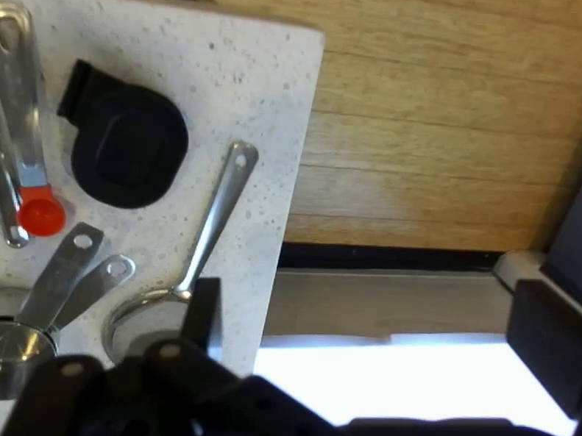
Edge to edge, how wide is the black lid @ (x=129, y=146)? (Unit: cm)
5.8cm, roughly.
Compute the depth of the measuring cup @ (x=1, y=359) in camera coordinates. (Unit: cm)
Approximately 30.2cm.
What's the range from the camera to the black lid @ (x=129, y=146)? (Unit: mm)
The camera is 273mm from the black lid @ (x=129, y=146).
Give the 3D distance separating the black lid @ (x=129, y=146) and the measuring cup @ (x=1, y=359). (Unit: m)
~0.141m
